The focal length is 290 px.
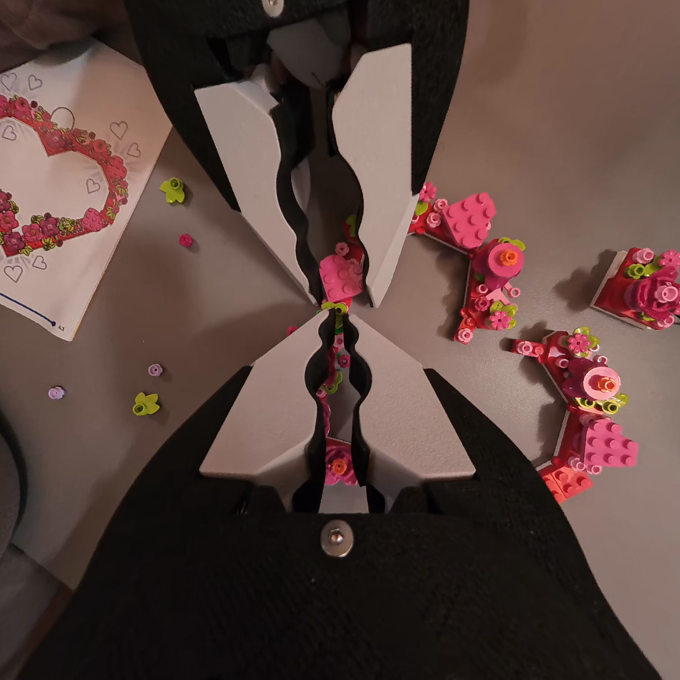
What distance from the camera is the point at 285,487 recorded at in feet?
0.229

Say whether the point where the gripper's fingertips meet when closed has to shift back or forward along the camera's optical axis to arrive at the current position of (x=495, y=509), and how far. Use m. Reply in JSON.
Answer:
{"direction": "back", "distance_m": 0.095}

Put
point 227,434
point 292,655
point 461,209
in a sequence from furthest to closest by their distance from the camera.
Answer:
point 461,209
point 227,434
point 292,655

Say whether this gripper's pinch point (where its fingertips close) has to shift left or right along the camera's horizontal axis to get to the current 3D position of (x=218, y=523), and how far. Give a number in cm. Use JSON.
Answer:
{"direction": "left", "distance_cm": 2.2}

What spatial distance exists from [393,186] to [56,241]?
0.211 m

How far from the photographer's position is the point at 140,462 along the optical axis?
0.185 metres

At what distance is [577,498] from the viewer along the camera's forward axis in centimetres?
16.6

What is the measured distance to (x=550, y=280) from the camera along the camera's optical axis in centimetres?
16.0

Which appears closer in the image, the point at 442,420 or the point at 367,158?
the point at 442,420

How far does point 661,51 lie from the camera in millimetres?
148

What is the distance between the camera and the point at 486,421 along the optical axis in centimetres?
7.7

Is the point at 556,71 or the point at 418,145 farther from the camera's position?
the point at 556,71

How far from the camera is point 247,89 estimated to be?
0.095 meters

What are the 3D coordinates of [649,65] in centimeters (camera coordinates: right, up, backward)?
(16.2, 14.4, -14.9)

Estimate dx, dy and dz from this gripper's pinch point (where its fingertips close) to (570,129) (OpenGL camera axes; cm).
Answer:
(12.5, 10.0, -0.1)

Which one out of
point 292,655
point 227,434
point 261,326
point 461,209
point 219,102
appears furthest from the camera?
point 261,326

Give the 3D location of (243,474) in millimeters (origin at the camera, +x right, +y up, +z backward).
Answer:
(-22, -30, -64)

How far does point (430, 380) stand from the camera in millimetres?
91

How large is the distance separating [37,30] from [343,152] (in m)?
0.188

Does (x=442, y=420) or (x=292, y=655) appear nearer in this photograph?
(x=292, y=655)

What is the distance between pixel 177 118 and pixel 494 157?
156mm

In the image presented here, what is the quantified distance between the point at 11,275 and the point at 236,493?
0.767 ft

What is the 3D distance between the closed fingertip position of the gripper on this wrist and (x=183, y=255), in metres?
0.105

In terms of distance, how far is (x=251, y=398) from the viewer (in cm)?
8.5

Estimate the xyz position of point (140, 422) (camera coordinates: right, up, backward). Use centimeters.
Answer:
(-12.8, -5.3, -18.3)

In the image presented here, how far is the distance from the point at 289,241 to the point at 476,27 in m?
0.160
